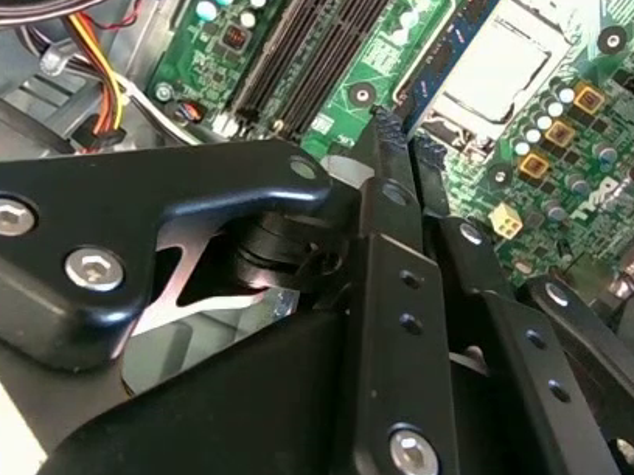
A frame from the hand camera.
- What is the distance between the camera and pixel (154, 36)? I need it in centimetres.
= 25.7
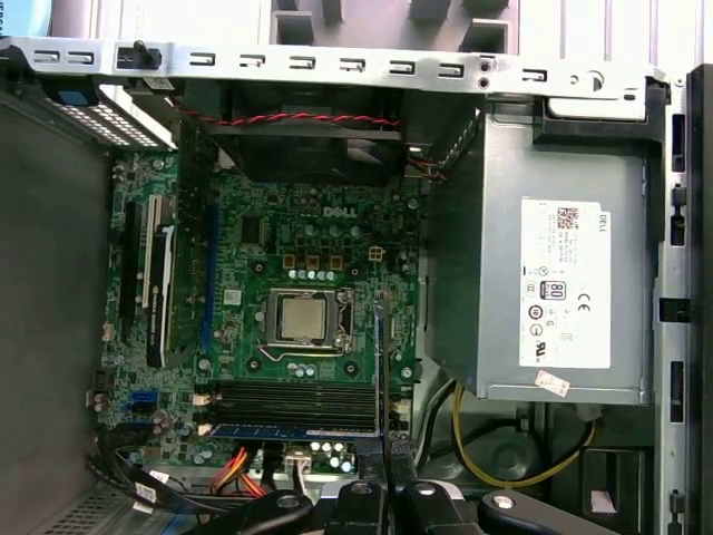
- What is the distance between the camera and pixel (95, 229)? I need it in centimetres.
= 33.2
